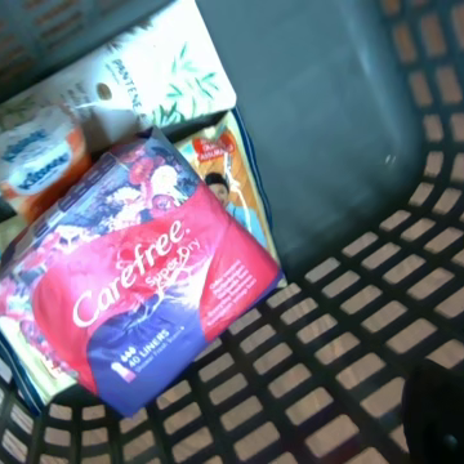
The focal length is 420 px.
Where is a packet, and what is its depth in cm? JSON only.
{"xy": [135, 271], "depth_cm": 22.3}
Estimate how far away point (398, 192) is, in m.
0.343
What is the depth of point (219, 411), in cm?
27.3
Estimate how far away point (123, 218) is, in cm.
21.8
